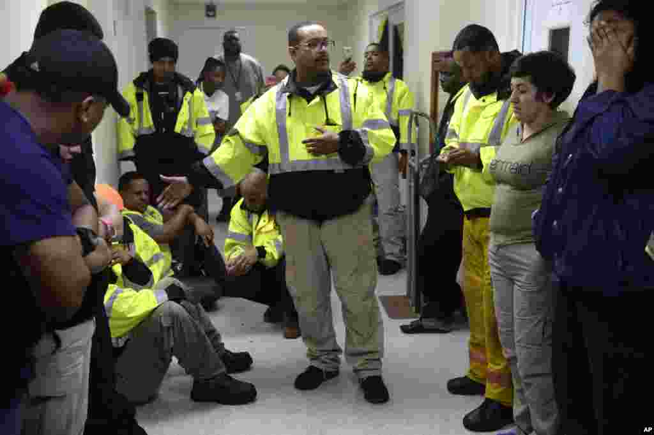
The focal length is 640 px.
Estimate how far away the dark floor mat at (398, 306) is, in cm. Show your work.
Edges: (379, 296), (416, 316)
Real size ~ 25.5 cm
Size in pixels = sqrt((416 - 379)**2 + (316 - 296)**2) = 42 px
Depth = focal length * real size / size in pixels = 640 * 25.5 / 42 = 388.6 cm
